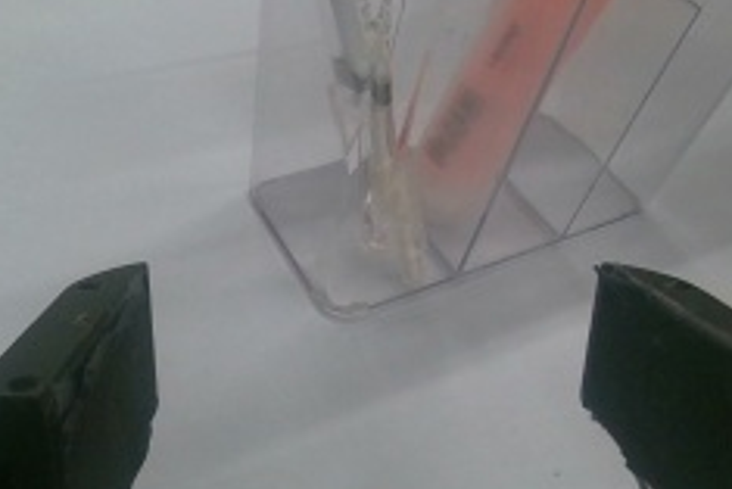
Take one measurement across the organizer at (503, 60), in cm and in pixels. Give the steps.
True size: about 13.0 cm
Opposite edges: (256, 121), (705, 121)
Size in pixels = 705 - 256 = 449 px
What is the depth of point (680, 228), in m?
0.231
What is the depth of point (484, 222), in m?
0.186
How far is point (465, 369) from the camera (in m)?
0.185
